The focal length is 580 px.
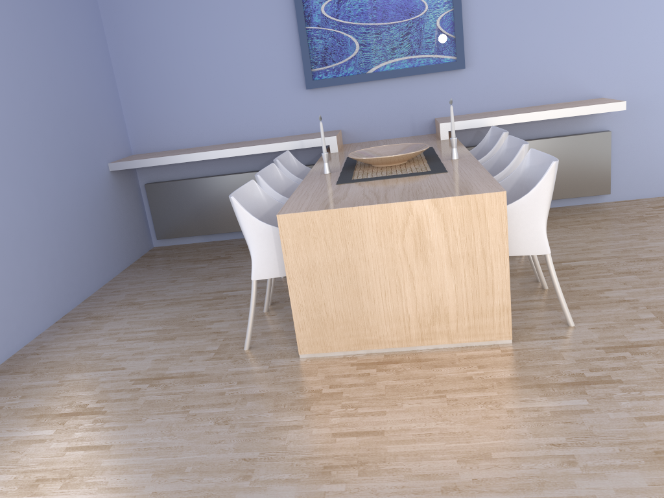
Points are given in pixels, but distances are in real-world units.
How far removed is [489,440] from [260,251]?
4.48 ft

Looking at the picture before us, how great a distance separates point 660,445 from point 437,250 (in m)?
1.11

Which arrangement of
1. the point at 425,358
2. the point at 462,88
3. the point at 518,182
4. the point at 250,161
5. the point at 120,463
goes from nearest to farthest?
the point at 120,463, the point at 425,358, the point at 518,182, the point at 462,88, the point at 250,161

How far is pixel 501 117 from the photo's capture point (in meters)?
4.15

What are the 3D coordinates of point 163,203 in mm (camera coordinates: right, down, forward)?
(-1464, -392, 5002)

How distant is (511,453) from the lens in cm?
193

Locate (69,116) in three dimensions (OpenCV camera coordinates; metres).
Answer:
(-1.85, -0.94, 4.07)

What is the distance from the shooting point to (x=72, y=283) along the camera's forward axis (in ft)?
12.8

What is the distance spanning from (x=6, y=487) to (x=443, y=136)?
338 centimetres

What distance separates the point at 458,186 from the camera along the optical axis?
8.70 feet

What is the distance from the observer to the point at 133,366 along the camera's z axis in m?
2.93

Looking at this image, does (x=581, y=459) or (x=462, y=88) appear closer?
(x=581, y=459)

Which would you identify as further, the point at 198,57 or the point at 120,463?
the point at 198,57

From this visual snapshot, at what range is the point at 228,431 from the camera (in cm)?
227

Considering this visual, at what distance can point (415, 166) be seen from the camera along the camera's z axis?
3.29 meters

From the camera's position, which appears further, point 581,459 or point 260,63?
point 260,63

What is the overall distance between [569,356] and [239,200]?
1.75 meters

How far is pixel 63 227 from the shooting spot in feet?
12.7

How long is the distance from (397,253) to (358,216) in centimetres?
24

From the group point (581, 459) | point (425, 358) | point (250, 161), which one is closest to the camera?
point (581, 459)

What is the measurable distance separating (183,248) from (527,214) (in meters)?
3.29

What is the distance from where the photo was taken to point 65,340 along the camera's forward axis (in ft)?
11.1

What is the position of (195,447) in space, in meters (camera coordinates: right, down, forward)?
(-0.52, 0.76, 2.19)
